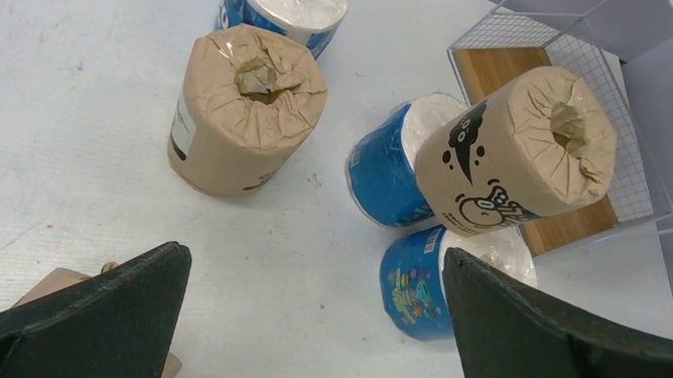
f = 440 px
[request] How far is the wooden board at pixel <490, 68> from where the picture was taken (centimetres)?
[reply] 60.5
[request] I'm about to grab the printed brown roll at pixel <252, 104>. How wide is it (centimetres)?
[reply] 9.7
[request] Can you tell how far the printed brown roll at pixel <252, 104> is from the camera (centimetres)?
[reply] 31.7
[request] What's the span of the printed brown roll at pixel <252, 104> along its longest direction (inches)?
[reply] 5.6
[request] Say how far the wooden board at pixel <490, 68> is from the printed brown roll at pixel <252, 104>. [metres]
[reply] 0.419
